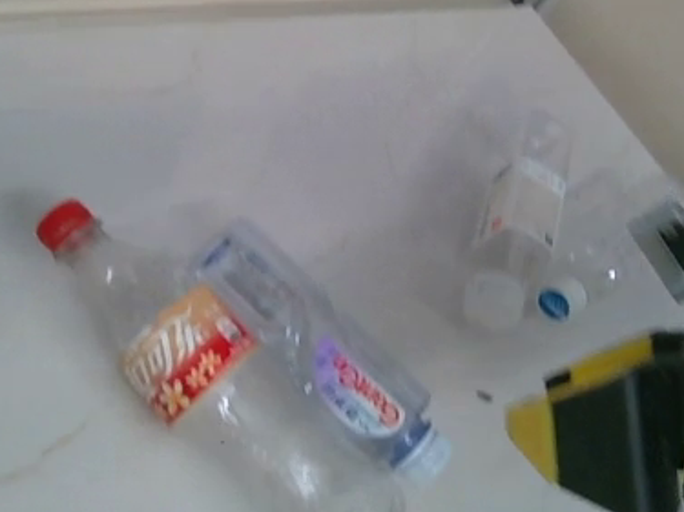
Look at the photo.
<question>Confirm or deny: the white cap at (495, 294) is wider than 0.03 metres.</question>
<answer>yes</answer>
